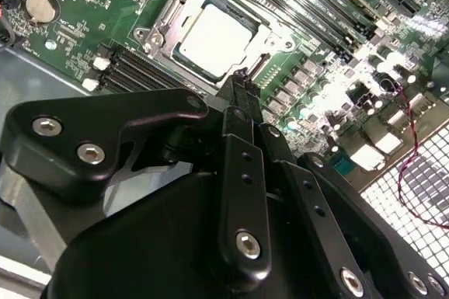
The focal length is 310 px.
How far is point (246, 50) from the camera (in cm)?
22.2
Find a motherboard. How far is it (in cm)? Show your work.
Position in the image: (335, 15)
Edge pixels: (23, 48), (442, 48)
Size in pixels = 442 - 23 = 419 px
Real size: about 31.5 cm
Distance from the camera = focal length * real size / size in pixels = 310 * 31.5 / 419 = 23.3 cm
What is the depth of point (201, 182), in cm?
8.8
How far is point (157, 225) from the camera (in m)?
0.068
